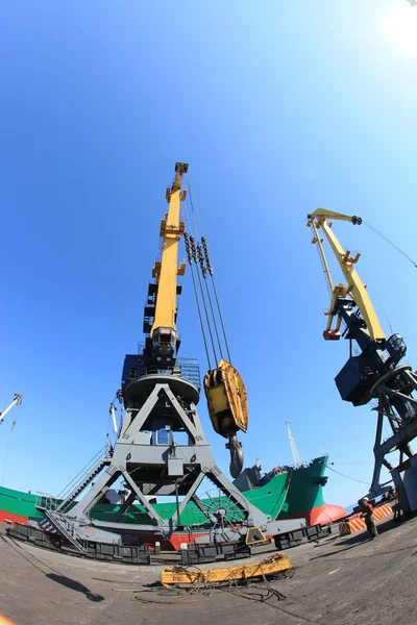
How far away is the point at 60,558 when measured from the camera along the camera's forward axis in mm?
10250

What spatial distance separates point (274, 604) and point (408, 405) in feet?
70.7

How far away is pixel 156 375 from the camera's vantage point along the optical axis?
18.1 metres

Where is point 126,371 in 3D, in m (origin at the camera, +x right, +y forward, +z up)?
(-5.86, 22.25, -4.21)

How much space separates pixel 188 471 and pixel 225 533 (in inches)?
153

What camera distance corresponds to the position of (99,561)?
36.3 feet

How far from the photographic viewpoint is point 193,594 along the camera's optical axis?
23.4 ft

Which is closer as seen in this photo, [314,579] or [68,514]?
[314,579]

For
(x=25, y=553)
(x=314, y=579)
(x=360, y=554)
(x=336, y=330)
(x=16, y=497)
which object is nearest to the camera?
(x=314, y=579)

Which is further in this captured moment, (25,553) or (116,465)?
(116,465)

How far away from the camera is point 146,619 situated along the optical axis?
5.45 m

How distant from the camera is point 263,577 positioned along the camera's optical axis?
23.7 feet

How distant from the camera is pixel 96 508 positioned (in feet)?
65.8

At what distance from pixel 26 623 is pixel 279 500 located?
21724 mm

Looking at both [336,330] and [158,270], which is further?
[336,330]

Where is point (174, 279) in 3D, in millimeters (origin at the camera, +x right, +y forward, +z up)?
(-2453, 22516, 2378)

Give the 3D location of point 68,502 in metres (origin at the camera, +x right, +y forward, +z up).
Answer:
(-6.64, 14.73, -9.01)

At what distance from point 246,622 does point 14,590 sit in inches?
170

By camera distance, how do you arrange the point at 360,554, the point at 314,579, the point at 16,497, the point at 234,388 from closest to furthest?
the point at 314,579 → the point at 360,554 → the point at 234,388 → the point at 16,497

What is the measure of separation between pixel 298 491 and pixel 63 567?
57.9ft

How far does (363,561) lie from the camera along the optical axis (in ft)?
22.6

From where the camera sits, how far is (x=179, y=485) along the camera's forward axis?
18797 millimetres

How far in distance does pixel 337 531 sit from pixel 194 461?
7.54 metres
